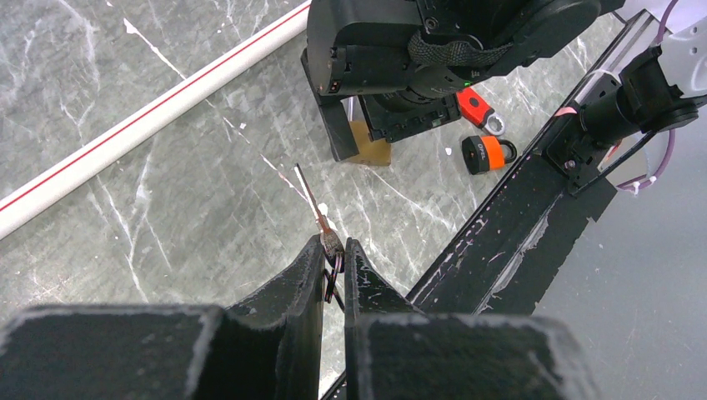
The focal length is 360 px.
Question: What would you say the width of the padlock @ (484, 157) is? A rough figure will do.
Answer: around 4 centimeters

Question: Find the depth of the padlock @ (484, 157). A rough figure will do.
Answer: around 42 centimeters

